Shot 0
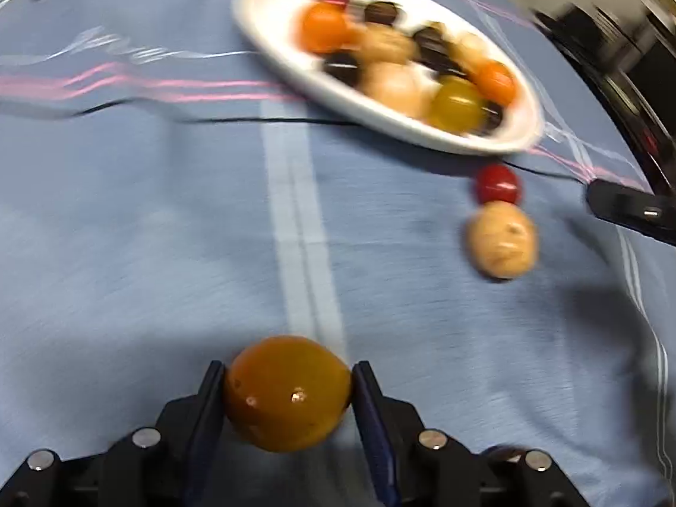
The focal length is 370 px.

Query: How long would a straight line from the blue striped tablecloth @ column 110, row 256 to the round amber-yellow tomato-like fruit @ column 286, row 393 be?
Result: approximately 0.101 m
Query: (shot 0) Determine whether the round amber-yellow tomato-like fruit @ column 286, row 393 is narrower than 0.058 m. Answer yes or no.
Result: yes
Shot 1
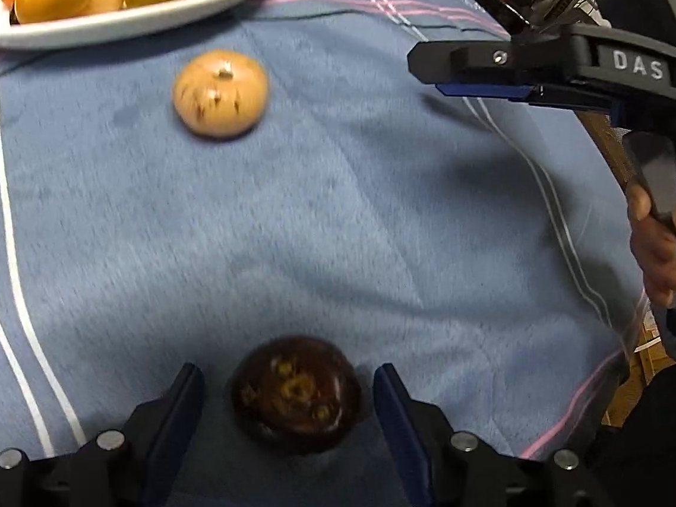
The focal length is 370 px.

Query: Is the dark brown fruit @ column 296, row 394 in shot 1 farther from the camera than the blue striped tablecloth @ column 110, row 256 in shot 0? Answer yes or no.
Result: no
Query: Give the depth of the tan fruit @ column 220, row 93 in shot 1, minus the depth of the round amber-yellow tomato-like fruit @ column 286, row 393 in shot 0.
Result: 0.038 m
